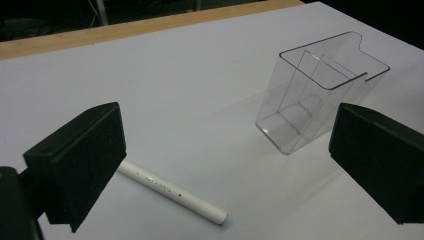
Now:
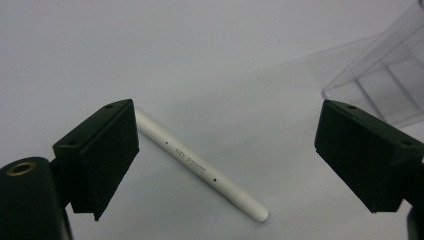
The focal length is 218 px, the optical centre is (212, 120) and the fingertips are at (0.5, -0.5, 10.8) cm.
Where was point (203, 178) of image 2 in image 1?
[170, 197]
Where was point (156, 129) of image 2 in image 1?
[128, 165]
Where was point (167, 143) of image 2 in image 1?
[137, 173]
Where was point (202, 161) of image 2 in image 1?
[168, 182]
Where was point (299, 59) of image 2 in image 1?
[234, 103]
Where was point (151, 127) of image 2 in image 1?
[124, 164]
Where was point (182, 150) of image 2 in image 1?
[151, 177]
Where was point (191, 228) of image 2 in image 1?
out of view
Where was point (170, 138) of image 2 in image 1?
[140, 170]
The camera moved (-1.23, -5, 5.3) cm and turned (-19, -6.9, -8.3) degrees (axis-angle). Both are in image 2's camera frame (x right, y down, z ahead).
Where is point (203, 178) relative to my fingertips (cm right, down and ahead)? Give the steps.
In image 1: (170, 197)
Lens distortion: small
Without the rotation = (170, 197) rotated by (19, 6.9, 8.3) degrees = (194, 117)
Disparity in y = 117 - 178 = -61 px
Pixels from centre = 117 - 120 = -3 px
Depth = (focal length * move down - pixels from centre * move ahead) / disparity = (218 * (-5) - (-3) * 5.3) / (-61) = (-1090 - (-15.9)) / (-61) = -1074.1 / (-61) = 17.6 cm
Right of the camera = (x - centre x) * depth / focal length = (203 - 212) * 17.6 / 218 = -0.7 cm
Down from the camera = (y - centre y) * depth / focal length = (178 - 120) * 17.6 / 218 = 4.7 cm
Offset = (right, down, depth) - fingertips = (-0.7, 4.7, 17.6) - (0.5, -0.5, 10.8) = (-1.2, 5.2, 6.8) cm
Between the fingers? no
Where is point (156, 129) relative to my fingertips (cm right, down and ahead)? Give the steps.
In image 1: (128, 165)
Lens distortion: small
Without the rotation = (128, 165) rotated by (19, 6.9, 8.3) degrees = (157, 82)
Disparity in y = 82 - 129 = -47 px
Pixels from centre = 82 - 120 = -38 px
Depth = (focal length * move down - pixels from centre * move ahead) / disparity = (218 * (-5) - (-38) * 5.3) / (-47) = (-1090 - (-201.4)) / (-47) = -888.6 / (-47) = 18.9 cm
Right of the camera = (x - centre x) * depth / focal length = (156 - 212) * 18.9 / 218 = -4.9 cm
Down from the camera = (y - centre y) * depth / focal length = (129 - 120) * 18.9 / 218 = 0.8 cm
Offset = (right, down, depth) - fingertips = (-4.9, 0.8, 18.9) - (0.5, -0.5, 10.8) = (-5.4, 1.3, 8.1) cm
Between the fingers? no
